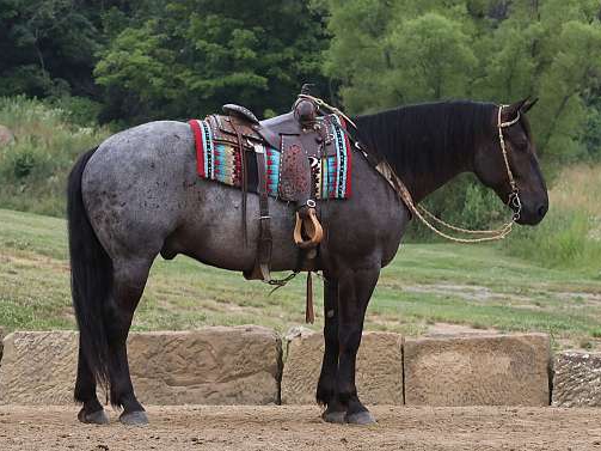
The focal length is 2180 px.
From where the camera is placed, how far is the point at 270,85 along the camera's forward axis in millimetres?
69959

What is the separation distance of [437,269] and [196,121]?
68.5 feet

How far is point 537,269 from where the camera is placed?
35805 mm

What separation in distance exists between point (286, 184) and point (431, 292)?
15.9m

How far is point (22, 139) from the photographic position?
5143 cm

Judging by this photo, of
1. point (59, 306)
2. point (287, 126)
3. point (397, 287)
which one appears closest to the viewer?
point (287, 126)

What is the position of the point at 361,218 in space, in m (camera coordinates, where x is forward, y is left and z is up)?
(14.02, -0.39, 0.05)

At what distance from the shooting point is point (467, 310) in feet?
85.3

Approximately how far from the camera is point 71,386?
1606 centimetres

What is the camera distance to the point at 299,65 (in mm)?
68566

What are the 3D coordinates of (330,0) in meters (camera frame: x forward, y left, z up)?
(54.29, -0.74, 5.59)

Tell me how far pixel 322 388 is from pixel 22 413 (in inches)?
79.6

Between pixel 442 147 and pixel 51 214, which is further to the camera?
pixel 51 214

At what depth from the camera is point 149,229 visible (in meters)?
13.4

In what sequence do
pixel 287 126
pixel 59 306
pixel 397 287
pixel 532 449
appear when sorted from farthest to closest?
1. pixel 397 287
2. pixel 59 306
3. pixel 287 126
4. pixel 532 449

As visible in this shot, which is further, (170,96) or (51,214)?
(170,96)

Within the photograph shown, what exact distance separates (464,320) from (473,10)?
30038mm

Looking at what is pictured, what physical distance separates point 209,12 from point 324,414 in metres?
58.8

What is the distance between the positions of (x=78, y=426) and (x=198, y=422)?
79cm

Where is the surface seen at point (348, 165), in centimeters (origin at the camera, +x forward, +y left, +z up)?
(1412, -31, 39)

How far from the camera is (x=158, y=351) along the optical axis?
52.3 feet

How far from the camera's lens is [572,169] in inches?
2251
